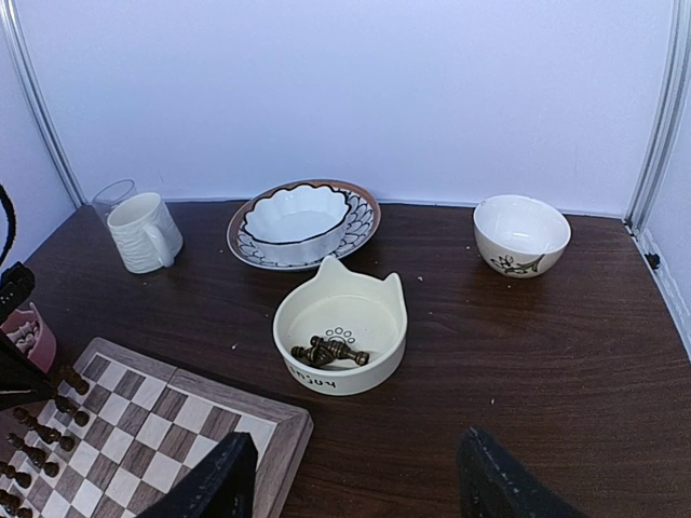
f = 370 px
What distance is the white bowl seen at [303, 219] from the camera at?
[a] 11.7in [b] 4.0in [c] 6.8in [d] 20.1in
d
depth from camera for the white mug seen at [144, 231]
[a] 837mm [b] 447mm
b
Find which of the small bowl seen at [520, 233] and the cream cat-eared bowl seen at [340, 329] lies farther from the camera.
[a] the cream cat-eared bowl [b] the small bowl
b
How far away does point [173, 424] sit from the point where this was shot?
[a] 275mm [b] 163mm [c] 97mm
a
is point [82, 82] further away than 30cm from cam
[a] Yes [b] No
a
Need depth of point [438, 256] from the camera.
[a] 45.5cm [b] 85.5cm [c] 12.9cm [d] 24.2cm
a
